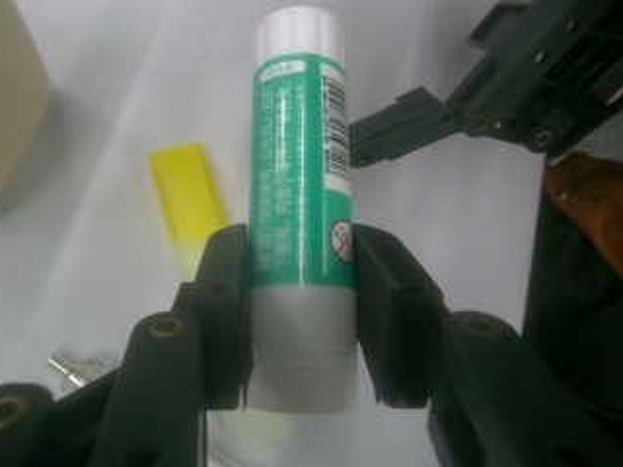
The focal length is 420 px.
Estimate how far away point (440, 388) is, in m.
0.07
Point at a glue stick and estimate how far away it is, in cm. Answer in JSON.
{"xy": [302, 296], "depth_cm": 8.7}
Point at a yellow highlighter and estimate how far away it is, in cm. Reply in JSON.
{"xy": [182, 178], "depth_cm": 16.9}
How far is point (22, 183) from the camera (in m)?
0.17
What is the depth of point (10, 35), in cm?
13.5
